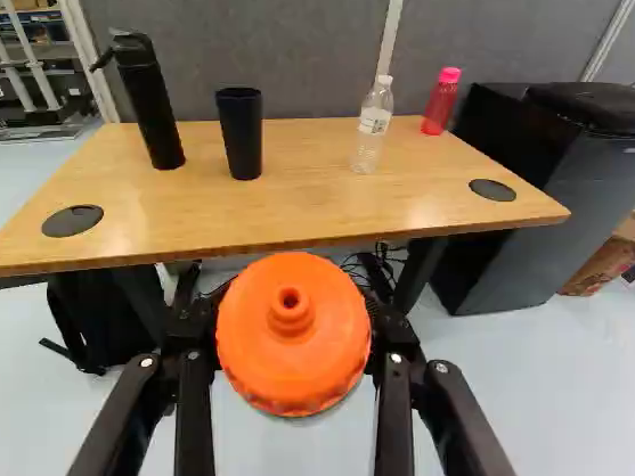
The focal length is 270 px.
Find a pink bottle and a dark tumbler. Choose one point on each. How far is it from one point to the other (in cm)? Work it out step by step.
Pink bottle: pixel (441, 100), depth ~ 76.3 cm
Dark tumbler: pixel (239, 134), depth ~ 52.6 cm
Difference across the image ~ 55.9 cm
Depth difference = 76.3 - 52.6 = 23.7 cm
Distance = sqrt(difference across the image**2 + depth difference**2) = sqrt(55.9**2 + 23.7**2) = 60.7 cm
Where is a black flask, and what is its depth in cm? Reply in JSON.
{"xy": [147, 100], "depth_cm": 52.3}
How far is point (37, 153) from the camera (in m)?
2.250
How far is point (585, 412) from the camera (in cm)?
86.4
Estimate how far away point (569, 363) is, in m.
0.988
